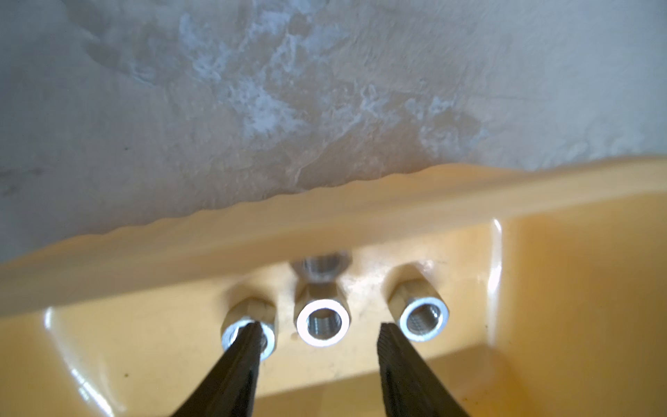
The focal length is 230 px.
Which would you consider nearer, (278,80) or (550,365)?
(278,80)

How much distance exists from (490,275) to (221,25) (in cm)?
15.0

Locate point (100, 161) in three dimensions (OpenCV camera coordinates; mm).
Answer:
(-82, -14, 85)

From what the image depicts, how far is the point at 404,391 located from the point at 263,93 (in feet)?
0.338

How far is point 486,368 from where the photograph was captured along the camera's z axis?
13.2 cm

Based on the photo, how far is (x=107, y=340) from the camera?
10.4 cm

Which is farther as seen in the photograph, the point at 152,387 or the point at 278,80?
the point at 152,387

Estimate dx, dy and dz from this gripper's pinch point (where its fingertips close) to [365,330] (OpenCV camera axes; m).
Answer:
(0.020, 0.009, 0.021)

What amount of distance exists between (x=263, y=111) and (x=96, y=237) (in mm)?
82

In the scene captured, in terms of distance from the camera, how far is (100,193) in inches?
3.48

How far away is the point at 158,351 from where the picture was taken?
0.108 m

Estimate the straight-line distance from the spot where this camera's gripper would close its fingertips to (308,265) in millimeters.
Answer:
27

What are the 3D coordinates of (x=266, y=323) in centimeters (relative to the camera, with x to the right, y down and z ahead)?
(-2.6, 4.9, 10.2)

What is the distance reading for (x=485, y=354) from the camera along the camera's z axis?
12.9cm

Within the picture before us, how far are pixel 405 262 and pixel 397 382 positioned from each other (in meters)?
0.044

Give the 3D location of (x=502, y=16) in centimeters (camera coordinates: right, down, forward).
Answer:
(6.5, -6.4, 8.4)

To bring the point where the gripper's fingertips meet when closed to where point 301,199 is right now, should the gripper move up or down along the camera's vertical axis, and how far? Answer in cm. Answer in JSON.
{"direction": "up", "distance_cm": 5.2}

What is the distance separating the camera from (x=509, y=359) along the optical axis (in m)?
0.128

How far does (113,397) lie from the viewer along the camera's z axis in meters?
0.113

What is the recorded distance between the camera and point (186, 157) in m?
0.088

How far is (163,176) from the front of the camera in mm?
89

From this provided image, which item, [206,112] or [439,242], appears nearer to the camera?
[206,112]

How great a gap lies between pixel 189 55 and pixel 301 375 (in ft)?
0.460

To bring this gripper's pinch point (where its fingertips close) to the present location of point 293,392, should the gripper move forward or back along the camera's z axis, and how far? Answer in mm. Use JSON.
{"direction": "forward", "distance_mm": 28}

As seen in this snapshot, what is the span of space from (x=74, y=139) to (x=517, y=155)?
0.173 metres
